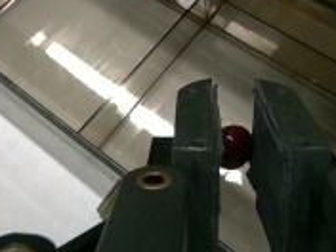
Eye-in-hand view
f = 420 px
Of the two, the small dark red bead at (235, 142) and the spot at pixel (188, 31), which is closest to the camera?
small dark red bead at (235, 142)
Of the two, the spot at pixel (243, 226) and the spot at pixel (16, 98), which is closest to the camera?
spot at pixel (243, 226)
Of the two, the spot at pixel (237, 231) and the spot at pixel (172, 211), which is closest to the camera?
spot at pixel (172, 211)
